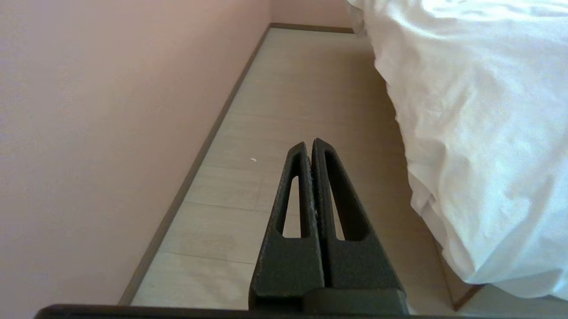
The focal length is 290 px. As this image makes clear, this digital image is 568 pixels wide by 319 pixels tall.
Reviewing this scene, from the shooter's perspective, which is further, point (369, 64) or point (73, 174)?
point (369, 64)

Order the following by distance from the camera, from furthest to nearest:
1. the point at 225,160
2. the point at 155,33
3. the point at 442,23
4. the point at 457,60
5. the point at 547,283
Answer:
the point at 225,160, the point at 155,33, the point at 442,23, the point at 457,60, the point at 547,283

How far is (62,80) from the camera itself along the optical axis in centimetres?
49.1

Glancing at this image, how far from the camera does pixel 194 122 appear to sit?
1.073 metres

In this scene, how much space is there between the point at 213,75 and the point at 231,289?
84.6 cm

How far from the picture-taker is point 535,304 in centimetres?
69.5

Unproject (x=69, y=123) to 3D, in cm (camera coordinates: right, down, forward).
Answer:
(-39.0, -7.3, 51.4)

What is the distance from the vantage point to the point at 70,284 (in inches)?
21.97

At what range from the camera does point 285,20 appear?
2384mm

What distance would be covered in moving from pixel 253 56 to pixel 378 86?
2.672 ft

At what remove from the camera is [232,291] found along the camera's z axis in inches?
31.25

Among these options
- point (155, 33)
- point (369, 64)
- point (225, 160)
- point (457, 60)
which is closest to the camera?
point (457, 60)

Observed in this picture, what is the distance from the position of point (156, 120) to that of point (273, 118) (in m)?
0.679

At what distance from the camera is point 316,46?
6.881ft

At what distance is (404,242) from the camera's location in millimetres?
926

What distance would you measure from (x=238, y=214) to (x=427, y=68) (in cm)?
71.1

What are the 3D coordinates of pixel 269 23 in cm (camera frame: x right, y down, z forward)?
(-13.2, -113.3, 231.0)

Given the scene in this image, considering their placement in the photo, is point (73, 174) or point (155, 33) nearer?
point (73, 174)

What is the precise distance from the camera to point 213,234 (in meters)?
0.925

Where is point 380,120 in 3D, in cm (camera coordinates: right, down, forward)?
(47.2, -21.5, 142.9)

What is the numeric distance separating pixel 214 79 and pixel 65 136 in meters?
0.790

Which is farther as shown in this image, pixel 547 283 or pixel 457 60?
pixel 457 60

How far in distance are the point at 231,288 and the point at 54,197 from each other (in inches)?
19.19
